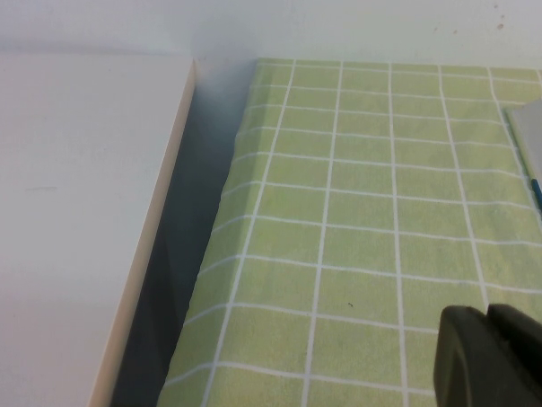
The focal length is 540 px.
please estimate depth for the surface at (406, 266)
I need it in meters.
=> 0.323 meters
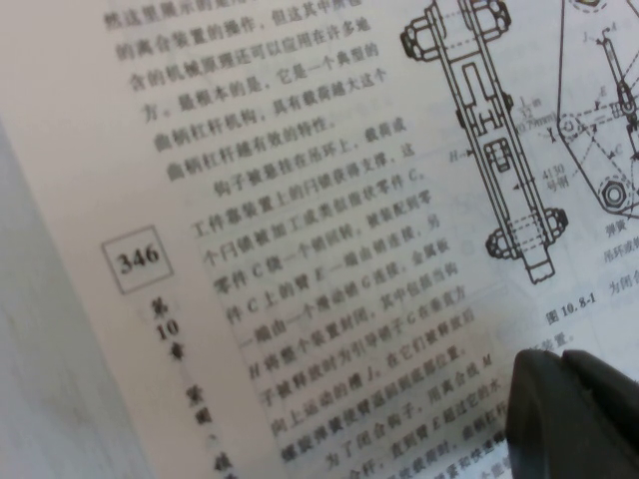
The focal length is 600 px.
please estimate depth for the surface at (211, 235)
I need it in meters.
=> 0.115 meters
